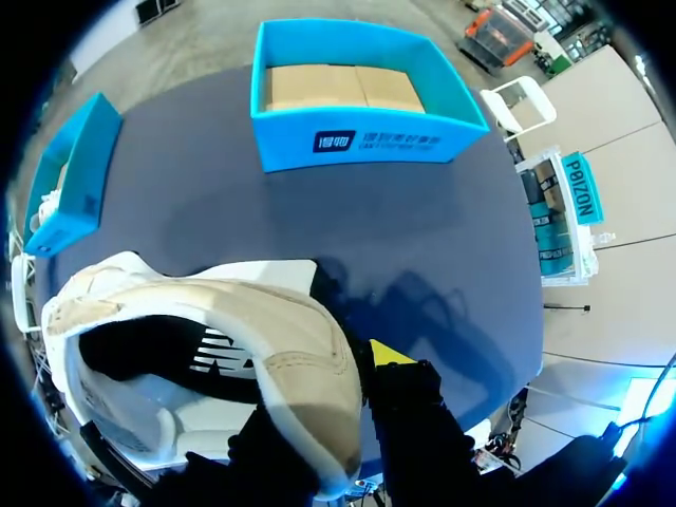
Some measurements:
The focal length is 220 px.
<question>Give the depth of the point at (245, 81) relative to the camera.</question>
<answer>approx. 12.8 inches</answer>
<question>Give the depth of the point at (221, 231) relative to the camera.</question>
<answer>approx. 11.8 inches</answer>
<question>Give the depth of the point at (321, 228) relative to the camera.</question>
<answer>approx. 13.4 inches</answer>
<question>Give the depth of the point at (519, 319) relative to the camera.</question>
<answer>approx. 17.4 inches</answer>
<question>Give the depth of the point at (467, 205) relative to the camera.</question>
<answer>approx. 16.5 inches</answer>
